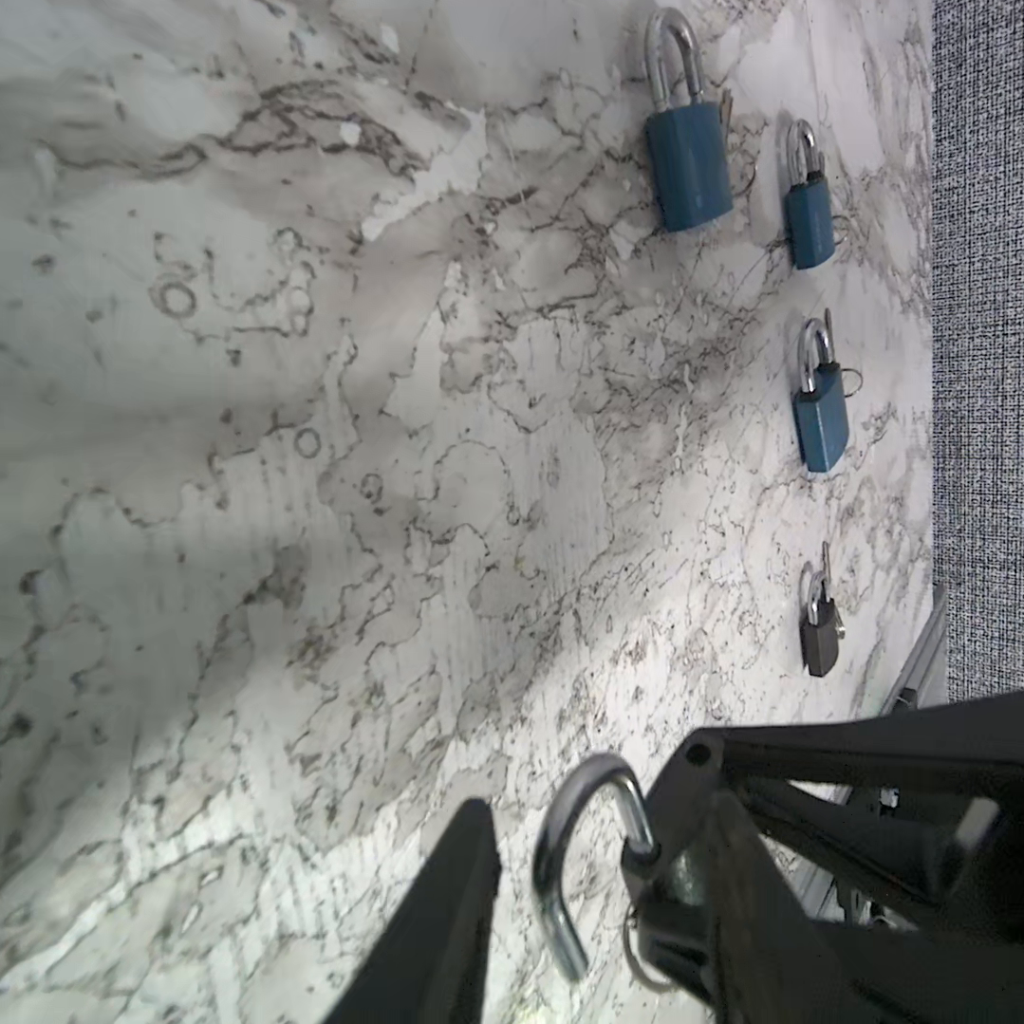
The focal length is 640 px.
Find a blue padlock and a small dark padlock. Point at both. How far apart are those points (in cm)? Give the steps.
Blue padlock: at (819, 400), depth: about 31.8 cm
Small dark padlock: at (819, 630), depth: about 33.9 cm
Difference across the image: about 11.2 cm
Depth difference = 33.9 - 31.8 = 2.1 cm
Distance = sqrt(difference across the image^2 + depth difference^2) = sqrt(11.2^2 + 2.1^2) = 11.4 cm
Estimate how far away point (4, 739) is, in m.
0.09
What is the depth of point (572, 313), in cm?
18.4
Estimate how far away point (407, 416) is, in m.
0.14
